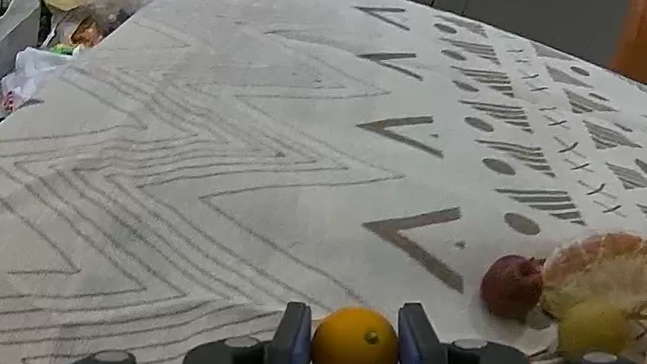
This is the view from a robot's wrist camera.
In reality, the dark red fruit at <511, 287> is 24 millimeters wide.
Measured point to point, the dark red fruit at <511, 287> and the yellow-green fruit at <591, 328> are 35 millimeters apart.
